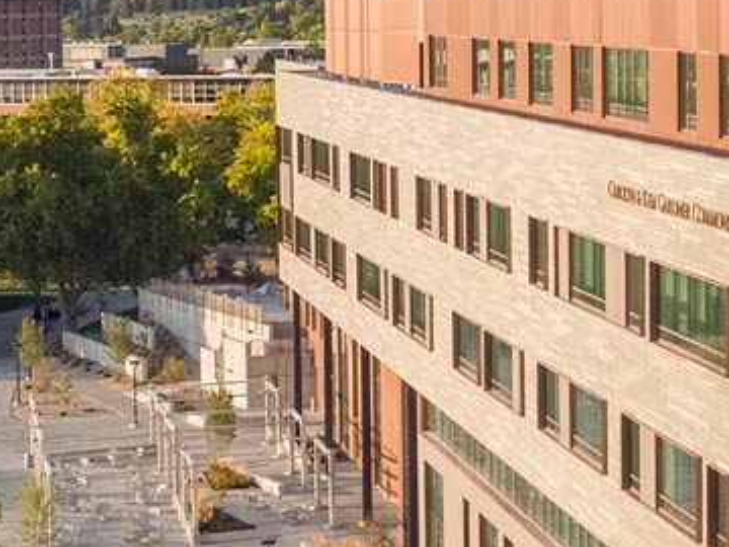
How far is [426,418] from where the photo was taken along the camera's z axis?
173 ft

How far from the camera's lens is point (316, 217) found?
6156 cm

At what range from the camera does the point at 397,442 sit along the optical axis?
197ft

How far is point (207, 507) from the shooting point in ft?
212

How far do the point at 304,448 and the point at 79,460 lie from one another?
772 cm

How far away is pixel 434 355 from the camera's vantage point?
48.5 meters

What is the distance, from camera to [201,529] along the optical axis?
209 ft

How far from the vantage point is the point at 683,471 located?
109ft

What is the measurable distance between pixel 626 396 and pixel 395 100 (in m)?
16.4

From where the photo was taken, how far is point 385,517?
210 feet

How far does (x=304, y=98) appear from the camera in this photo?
204ft

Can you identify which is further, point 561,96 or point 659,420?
point 561,96

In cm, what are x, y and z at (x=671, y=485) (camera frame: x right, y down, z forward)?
(408, 283, 3370)

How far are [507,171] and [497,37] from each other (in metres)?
7.09

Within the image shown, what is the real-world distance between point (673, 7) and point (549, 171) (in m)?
3.30

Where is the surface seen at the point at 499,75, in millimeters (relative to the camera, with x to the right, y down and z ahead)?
(2514, -3699, 47769)

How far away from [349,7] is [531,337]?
2419 cm

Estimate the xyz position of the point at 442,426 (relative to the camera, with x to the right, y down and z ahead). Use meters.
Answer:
(1.54, 3.04, 50.00)

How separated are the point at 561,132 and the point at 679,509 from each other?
22.0 ft
